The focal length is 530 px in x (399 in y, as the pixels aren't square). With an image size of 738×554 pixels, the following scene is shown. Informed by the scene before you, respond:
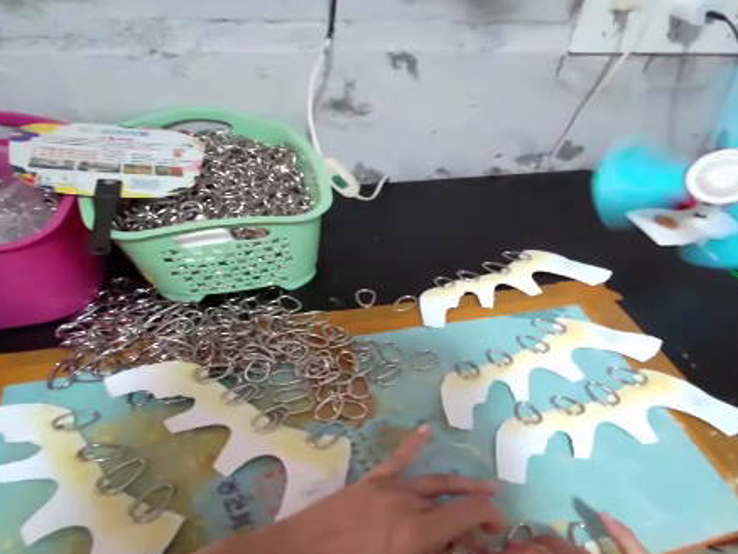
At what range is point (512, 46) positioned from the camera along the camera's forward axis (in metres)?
0.585

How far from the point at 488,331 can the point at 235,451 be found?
24.8cm

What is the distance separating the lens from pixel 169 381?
1.377ft

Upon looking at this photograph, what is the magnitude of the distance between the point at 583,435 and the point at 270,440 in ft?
0.775

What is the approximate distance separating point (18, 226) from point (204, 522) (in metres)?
0.418

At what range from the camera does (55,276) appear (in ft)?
1.533

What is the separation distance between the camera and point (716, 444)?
0.378m

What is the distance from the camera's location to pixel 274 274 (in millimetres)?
497

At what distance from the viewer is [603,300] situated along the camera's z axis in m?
0.515

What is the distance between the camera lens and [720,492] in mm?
346

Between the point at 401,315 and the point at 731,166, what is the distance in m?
0.359

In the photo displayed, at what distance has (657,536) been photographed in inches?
12.66

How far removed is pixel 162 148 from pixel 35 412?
12.78 inches

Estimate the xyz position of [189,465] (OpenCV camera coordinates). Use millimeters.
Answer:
(-122, 174, 374)

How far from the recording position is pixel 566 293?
20.74 inches

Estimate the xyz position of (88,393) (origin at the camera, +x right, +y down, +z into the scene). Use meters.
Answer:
(-0.214, 0.121, 0.433)

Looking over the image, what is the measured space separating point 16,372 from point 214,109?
0.380 metres

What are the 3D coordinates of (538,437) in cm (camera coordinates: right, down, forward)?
(13.0, 16.3, 38.1)
